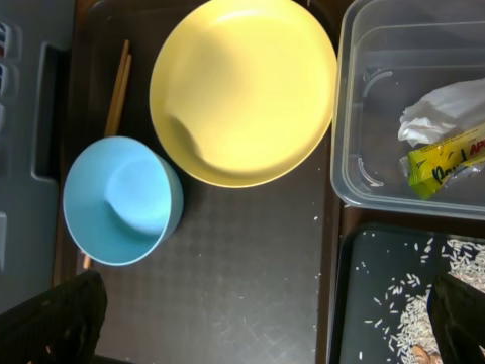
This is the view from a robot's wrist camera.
How far is it, along the gripper's heading, from the fingertips to the yellow plate near (241, 87)? (in inches) Just the number.
10.3
How far from the tips of my gripper is the black tray near (374, 247)? (in inches) Just the number.
8.6
For the hand to aim right at the yellow plate near (241, 87), up or down according to its camera?
up
How far should the hand move laterally to line up with the yellow plate near (241, 87)? (in inches)
0.9 left
